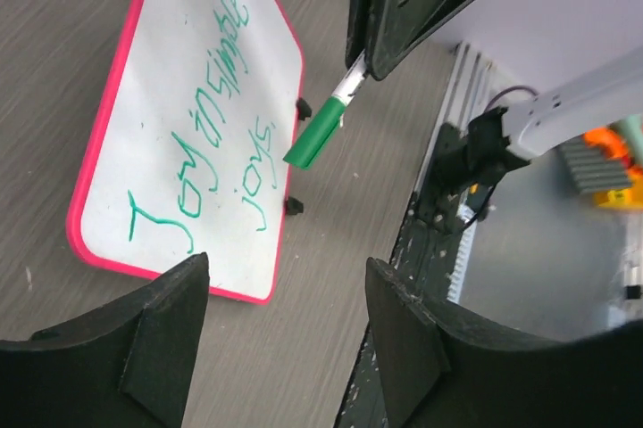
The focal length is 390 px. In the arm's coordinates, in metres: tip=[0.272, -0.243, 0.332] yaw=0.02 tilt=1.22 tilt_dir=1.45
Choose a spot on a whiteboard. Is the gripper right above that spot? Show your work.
Whiteboard: at (179, 192)
Where the gripper would land: (185, 316)
Offset right in the image ≈ -0.031 m
Offset up in the image ≈ 0.081 m
Image right, in the arm's axes = (cos(yaw), sin(yaw)) = (cos(0.02), sin(0.02)) = (1.000, 0.020)
Image up, in the arm's axes = (-sin(yaw), cos(yaw)) = (-0.020, 1.000)
Move = offset right · image right + offset up · image up = -0.031 · (1.000, 0.020) + 0.081 · (-0.020, 1.000) = (-0.033, 0.080) m
Goal = tip + move = (0.272, -0.243) + (-0.033, 0.080) = (0.239, -0.163) m
Distance to move = √((-0.033)² + 0.080²) = 0.087 m
Lined up (within 0.02 m)? 0.087 ≥ 0.02, so no
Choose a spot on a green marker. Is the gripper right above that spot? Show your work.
Green marker: at (312, 142)
Where the gripper would land: (185, 316)
Offset right in the image ≈ 0.019 m
Offset up in the image ≈ 0.065 m
Image right, in the arm's axes = (cos(yaw), sin(yaw)) = (cos(0.02), sin(0.02)) = (1.000, 0.020)
Image up, in the arm's axes = (-sin(yaw), cos(yaw)) = (-0.020, 1.000)
Move = offset right · image right + offset up · image up = 0.019 · (1.000, 0.020) + 0.065 · (-0.020, 1.000) = (0.018, 0.065) m
Goal = tip + move = (0.272, -0.243) + (0.018, 0.065) = (0.290, -0.178) m
Distance to move = √(0.018² + 0.065²) = 0.067 m
Lined up (within 0.02 m)? 0.067 ≥ 0.02, so no
